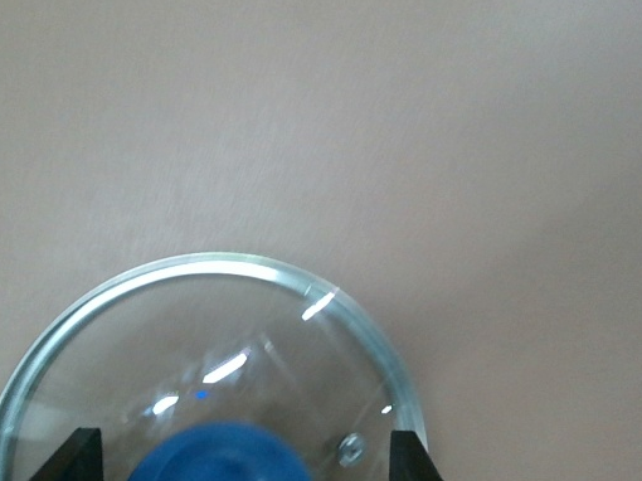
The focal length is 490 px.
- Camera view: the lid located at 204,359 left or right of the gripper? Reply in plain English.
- The lid located at 204,359 lies to the gripper's left.
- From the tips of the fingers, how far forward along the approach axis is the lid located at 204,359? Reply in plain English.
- Counting only the direction the gripper points, the lid located at 204,359 is ahead of the jaw tips by 3.1 cm.
